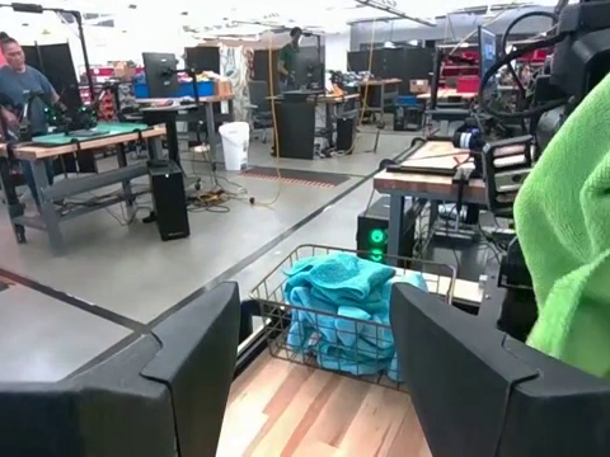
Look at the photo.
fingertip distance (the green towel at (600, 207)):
0.164 m
